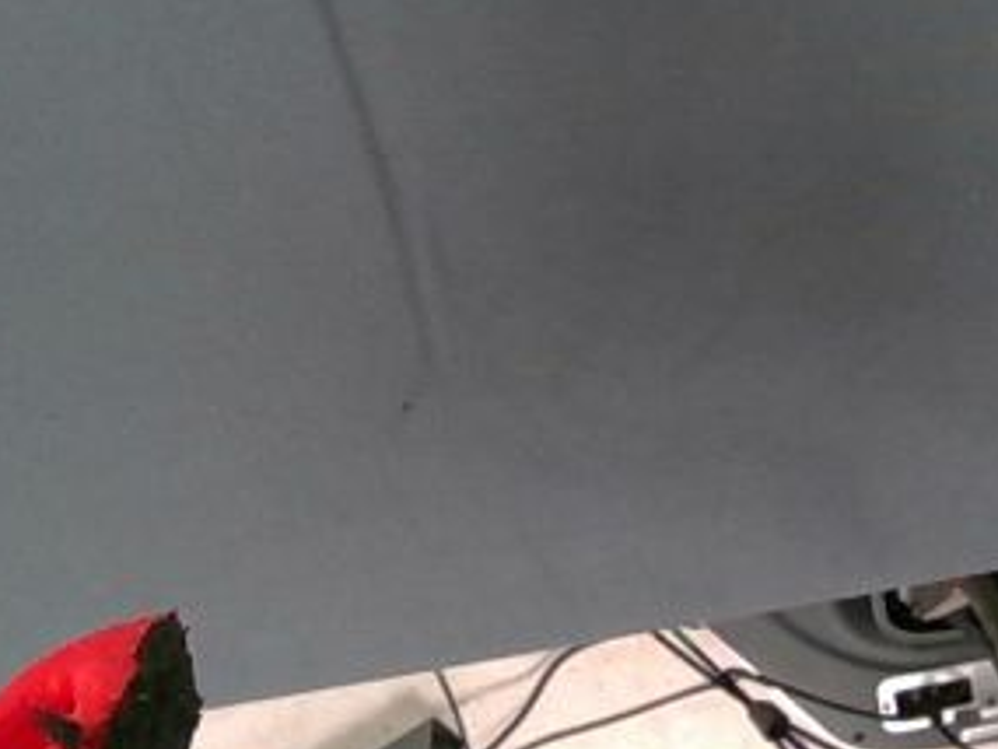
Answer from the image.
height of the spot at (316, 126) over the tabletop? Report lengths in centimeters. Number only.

0.0

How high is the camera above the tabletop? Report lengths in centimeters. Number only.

22.7

